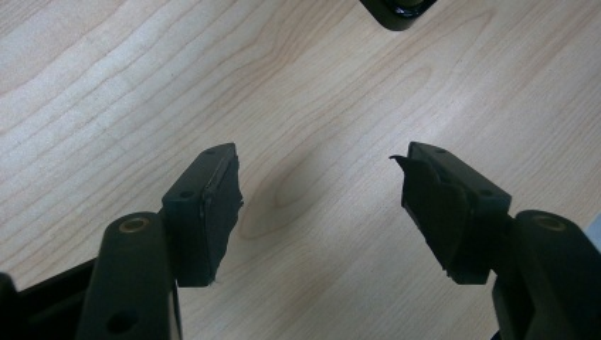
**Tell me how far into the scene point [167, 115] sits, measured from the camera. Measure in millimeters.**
139 millimeters from the camera.

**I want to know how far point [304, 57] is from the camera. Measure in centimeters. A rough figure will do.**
The camera is 15 centimeters from point [304, 57].

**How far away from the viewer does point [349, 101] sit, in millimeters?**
About 152 millimeters from the camera.

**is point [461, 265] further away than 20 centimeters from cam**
No.

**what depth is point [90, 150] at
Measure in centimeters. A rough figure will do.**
I'd say 13 centimeters.

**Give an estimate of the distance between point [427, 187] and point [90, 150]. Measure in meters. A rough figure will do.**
The distance is about 0.14 meters.

